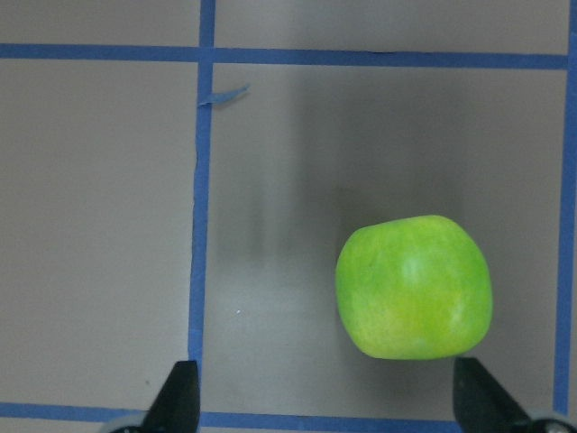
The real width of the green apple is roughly 3.1 inches.
